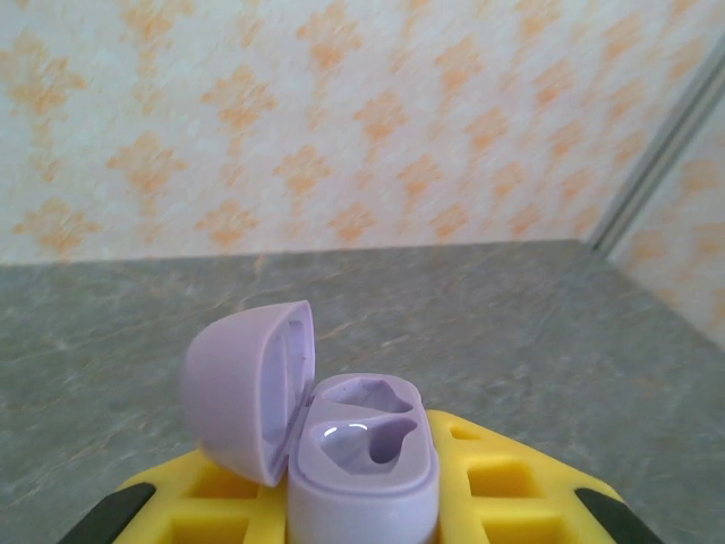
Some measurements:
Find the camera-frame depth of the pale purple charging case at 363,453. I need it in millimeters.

67 mm

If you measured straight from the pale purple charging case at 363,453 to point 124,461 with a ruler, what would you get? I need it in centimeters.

27.0 cm

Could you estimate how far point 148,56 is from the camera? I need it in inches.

13.0 in

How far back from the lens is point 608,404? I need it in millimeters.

434 mm

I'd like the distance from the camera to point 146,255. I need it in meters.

0.429 m

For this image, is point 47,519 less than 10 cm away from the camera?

nope

